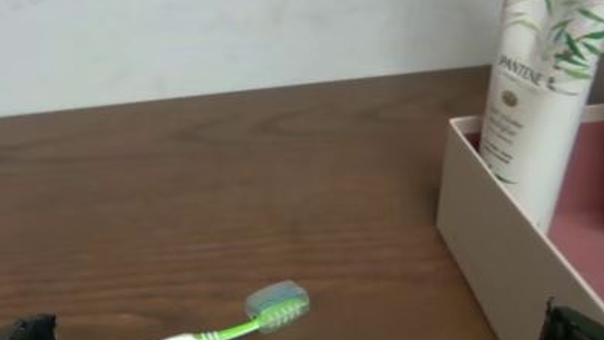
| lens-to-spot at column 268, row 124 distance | 0.545 m |
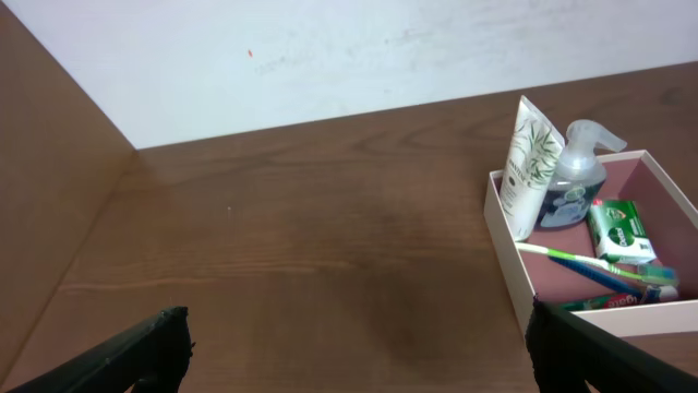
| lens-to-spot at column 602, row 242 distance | 0.432 m |
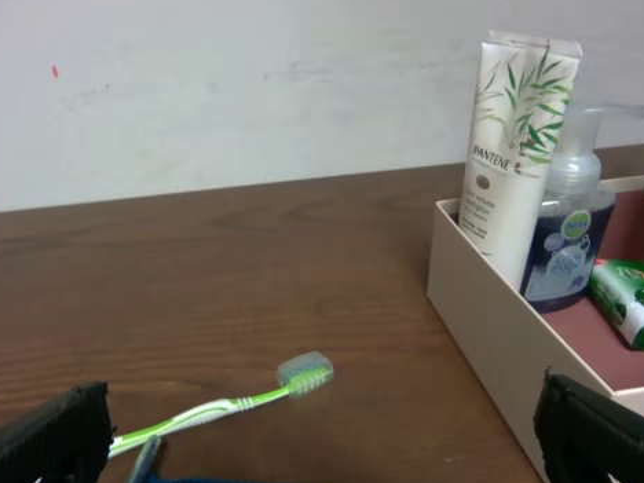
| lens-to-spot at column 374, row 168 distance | 0.631 m |
